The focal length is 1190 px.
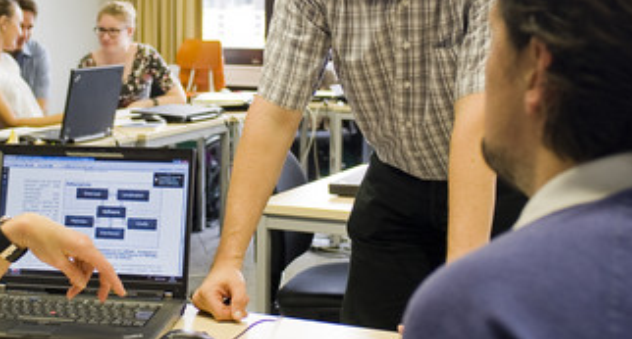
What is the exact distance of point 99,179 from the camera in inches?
84.9

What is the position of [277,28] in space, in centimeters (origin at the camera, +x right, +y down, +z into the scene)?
(-8, -28, 234)

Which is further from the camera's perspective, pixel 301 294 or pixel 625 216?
pixel 301 294

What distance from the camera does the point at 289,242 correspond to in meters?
3.63

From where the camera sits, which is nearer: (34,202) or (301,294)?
(34,202)

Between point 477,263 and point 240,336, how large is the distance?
1177 millimetres

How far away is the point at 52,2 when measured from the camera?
8189 mm

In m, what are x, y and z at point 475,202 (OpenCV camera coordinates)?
(0.25, 0.05, 1.95)

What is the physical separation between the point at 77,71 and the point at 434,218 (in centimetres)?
267

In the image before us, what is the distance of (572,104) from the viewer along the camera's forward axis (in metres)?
0.89

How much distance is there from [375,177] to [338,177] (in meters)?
1.40

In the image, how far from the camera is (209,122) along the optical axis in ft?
19.7

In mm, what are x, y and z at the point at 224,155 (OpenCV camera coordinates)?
(-485, -73, 6322)

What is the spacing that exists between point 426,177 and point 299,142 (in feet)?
15.3

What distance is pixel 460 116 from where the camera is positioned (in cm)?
204

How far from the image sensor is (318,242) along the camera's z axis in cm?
595

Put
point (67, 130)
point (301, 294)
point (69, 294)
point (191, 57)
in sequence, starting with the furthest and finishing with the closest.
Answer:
1. point (191, 57)
2. point (67, 130)
3. point (301, 294)
4. point (69, 294)

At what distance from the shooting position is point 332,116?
21.4 ft

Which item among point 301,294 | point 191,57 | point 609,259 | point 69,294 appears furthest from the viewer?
point 191,57

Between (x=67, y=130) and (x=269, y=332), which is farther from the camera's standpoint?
(x=67, y=130)

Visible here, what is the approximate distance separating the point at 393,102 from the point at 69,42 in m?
6.53

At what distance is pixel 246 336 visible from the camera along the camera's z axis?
6.47 ft

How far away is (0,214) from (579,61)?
4.95ft
